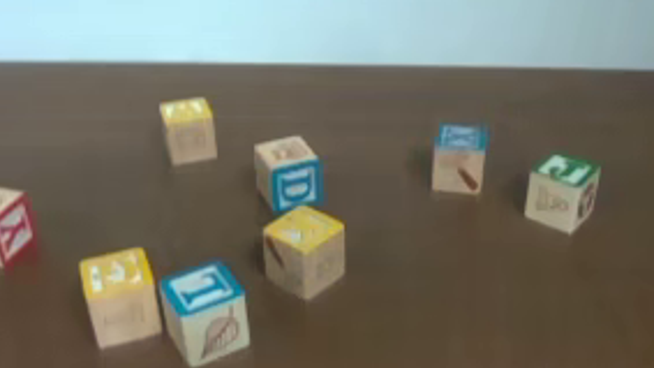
Prompt: Can you estimate how far the plain cube at (306,232) is from the green-topped wooden cube at (567,179) in inches? Reply in plain English.
Response: As the crow flies, the green-topped wooden cube at (567,179) to the plain cube at (306,232) is 5.9 in.

Prompt: Before I pick it up, is the plain cube at (306,232) wider than 3 in?
Response: No

Prompt: What's the minimum gripper opening that fits around the green-topped wooden cube at (567,179) in inches? Reply in plain English.
Response: The estimated width of the green-topped wooden cube at (567,179) is 1.4 in.

Prompt: Guess how far the green-topped wooden cube at (567,179) is from the lens. [inches] Reply in plain English.
Response: The range from the camera to the green-topped wooden cube at (567,179) is 16.4 in.

